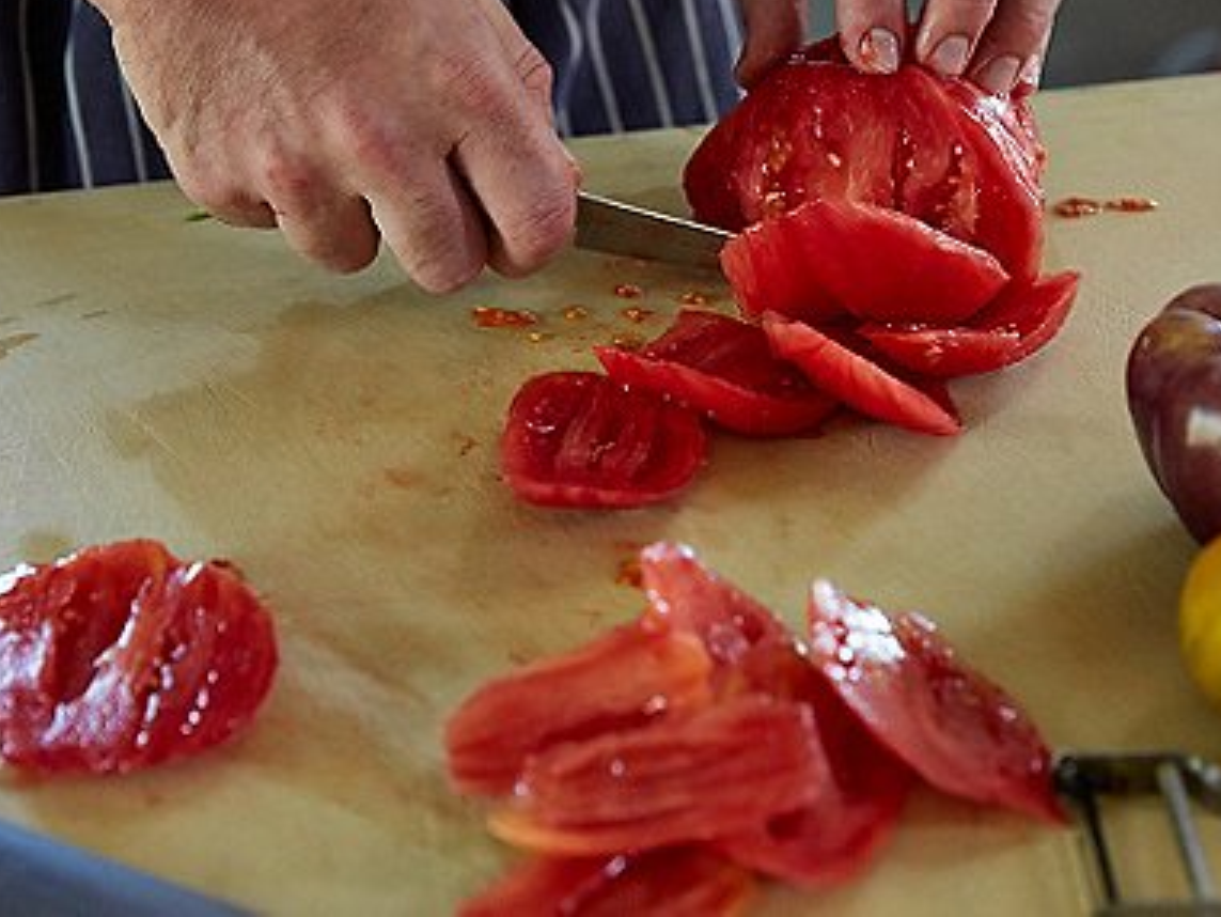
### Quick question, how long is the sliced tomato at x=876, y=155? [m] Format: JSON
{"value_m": 0.095}

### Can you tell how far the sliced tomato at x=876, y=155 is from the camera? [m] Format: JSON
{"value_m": 0.928}

